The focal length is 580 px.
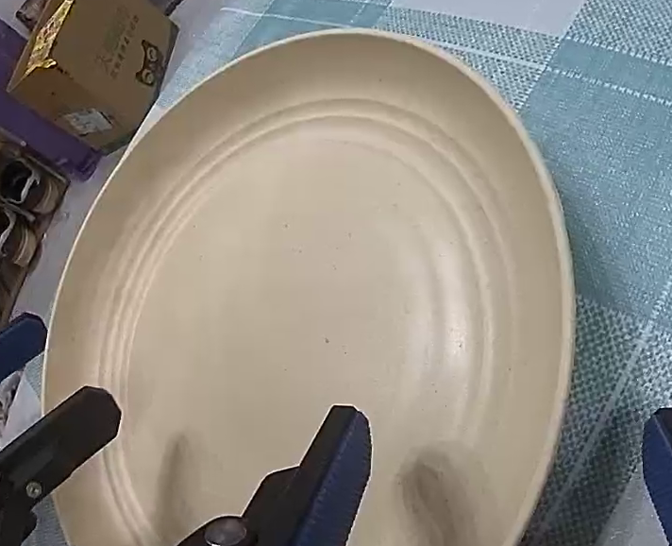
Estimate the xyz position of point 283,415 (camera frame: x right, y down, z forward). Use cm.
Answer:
(-1.7, 4.1, 16.8)

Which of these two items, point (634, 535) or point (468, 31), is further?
point (468, 31)

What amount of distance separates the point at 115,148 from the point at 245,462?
122.1 cm

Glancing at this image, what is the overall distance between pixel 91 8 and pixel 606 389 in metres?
1.235

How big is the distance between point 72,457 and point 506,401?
131 millimetres

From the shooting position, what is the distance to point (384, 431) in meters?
0.145

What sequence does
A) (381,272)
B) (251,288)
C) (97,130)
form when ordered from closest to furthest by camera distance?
(381,272), (251,288), (97,130)

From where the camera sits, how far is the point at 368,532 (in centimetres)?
13.8

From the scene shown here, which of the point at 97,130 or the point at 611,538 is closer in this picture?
the point at 611,538

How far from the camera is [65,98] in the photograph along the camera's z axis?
1.060m

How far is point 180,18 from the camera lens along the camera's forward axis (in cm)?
132.4

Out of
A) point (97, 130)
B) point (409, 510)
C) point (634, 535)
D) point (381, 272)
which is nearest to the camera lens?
point (634, 535)

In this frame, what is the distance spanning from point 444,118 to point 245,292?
8.6cm

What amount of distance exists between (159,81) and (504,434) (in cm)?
127.4

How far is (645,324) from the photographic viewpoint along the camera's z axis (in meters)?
0.120

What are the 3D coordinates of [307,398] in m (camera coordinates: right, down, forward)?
(-0.009, 0.035, 0.165)

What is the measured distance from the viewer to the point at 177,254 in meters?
0.214

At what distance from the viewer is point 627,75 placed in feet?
0.469

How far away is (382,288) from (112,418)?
0.318ft

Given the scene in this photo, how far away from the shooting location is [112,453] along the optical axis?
7.97 inches

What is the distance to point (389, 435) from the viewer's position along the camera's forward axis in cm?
14.3

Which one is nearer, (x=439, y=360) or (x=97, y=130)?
(x=439, y=360)

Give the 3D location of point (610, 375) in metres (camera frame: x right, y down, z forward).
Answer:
(0.062, 0.024, 0.121)
